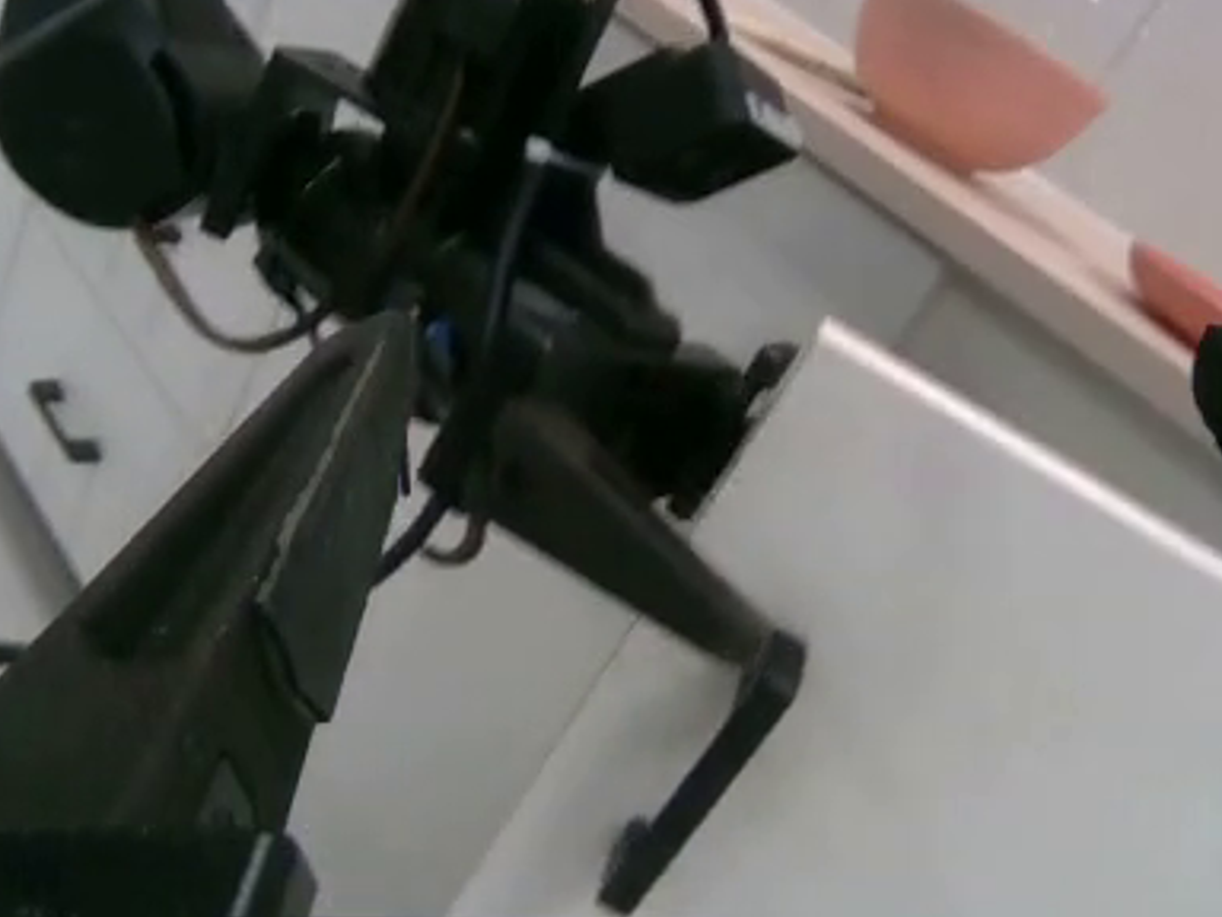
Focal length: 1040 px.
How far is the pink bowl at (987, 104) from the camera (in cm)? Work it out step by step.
True size: about 12.3 cm
Endpoints: (861, 27), (1059, 148)
Apparent size = sqrt((1059 - 861)^2 + (148 - 27)^2) = 232 px
Distance from the camera = focal length * true size / apparent size = 1040 * 12.3 / 232 = 55.1 cm
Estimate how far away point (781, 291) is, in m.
0.500
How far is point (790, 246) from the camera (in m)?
0.495
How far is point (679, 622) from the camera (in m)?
0.209
